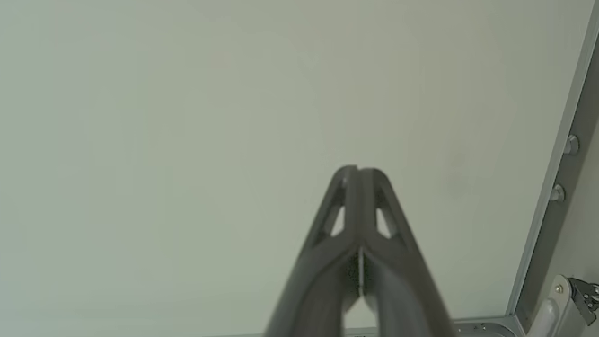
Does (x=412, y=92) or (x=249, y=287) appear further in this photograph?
(x=249, y=287)

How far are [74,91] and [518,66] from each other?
64.3 centimetres

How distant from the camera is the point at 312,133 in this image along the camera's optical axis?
68.4cm

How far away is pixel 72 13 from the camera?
1.918ft

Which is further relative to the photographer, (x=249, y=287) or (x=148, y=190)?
(x=249, y=287)

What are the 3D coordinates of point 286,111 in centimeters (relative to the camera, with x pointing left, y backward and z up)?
(1.9, -66.6, 8.5)

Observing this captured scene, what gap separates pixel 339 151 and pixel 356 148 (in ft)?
0.091

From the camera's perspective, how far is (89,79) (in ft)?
2.067

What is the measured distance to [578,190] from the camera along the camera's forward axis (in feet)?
2.455

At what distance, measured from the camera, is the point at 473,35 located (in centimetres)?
59.6

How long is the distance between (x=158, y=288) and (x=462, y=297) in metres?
0.590

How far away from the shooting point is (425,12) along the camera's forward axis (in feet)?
1.909

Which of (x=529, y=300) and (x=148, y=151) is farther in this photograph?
(x=529, y=300)

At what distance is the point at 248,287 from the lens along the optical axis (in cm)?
84.7

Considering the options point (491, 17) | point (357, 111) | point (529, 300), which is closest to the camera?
point (491, 17)

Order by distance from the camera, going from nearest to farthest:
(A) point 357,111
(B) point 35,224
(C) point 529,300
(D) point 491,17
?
(D) point 491,17 < (A) point 357,111 < (B) point 35,224 < (C) point 529,300

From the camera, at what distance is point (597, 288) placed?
0.680 metres

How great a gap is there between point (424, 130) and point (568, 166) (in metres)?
0.323

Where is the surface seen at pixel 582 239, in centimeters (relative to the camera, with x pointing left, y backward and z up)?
(-50.8, -74.5, -13.0)

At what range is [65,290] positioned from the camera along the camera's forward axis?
2.782 feet

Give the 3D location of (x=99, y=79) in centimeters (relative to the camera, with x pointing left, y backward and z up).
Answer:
(27.6, -63.1, 12.4)

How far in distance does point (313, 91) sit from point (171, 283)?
454mm

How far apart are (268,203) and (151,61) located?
0.947 feet
